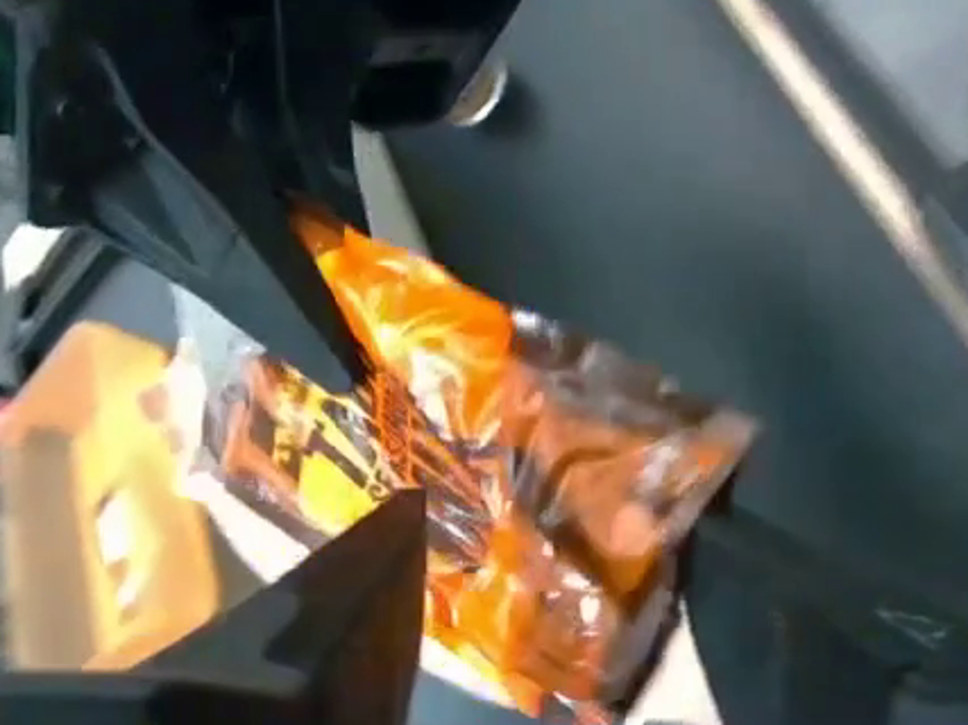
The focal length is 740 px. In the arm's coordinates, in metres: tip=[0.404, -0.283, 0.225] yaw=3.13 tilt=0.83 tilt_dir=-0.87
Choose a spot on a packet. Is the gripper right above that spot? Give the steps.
Packet: pixel (504, 474)
Going straight down, the gripper lands at: (564, 518)
Error right in the picture ≈ -0.010 m
Error up in the picture ≈ 0.007 m
Picture right, in the arm's axes = (cos(yaw), sin(yaw)) = (cos(3.13), sin(3.13)) = (-1.000, 0.012)
Picture up, in the arm's axes = (-sin(yaw), cos(yaw)) = (-0.012, -1.000)
Move = error right × picture right + error up × picture up = -0.010 × (-1.000, 0.012) + 0.007 × (-0.012, -1.000) = (0.010, -0.007) m
New position = tip + move = (0.404, -0.283) + (0.010, -0.007) = (0.414, -0.290) m
Length of the move = √(0.010² + (-0.007)²) = 0.012 m
Lined up (within 0.02 m)? 0.012 < 0.02, so yes
